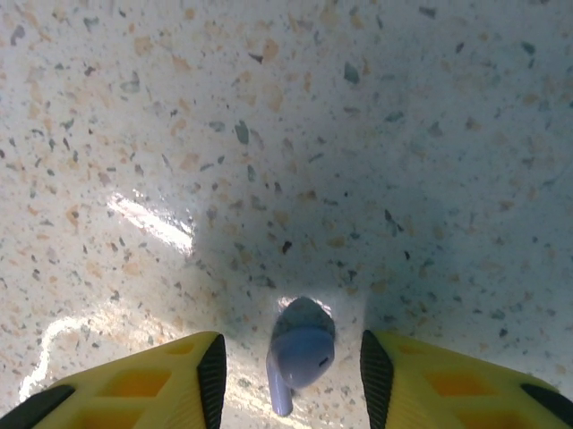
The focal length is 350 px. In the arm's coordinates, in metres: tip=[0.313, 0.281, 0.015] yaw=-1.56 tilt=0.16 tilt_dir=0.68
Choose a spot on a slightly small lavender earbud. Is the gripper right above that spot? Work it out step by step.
Slightly small lavender earbud: at (299, 357)
Where the gripper would land: (293, 348)
Error right in the image ≈ 0.002 m
Error up in the image ≈ 0.000 m
Image right, in the arm's axes = (cos(yaw), sin(yaw)) = (cos(-1.56), sin(-1.56)) = (0.011, -1.000)
Image up, in the arm's axes = (-sin(yaw), cos(yaw)) = (1.000, 0.011)
Move = error right × image right + error up × image up = 0.002 × (0.011, -1.000) + 0.000 × (1.000, 0.011) = (0.000, -0.002) m
New position = tip + move = (0.313, 0.281) + (0.000, -0.002) = (0.313, 0.279) m
Length of the move = √(0.000² + (-0.002)²) = 0.002 m
Lined up (within 0.02 m)? 0.002 < 0.02, so yes
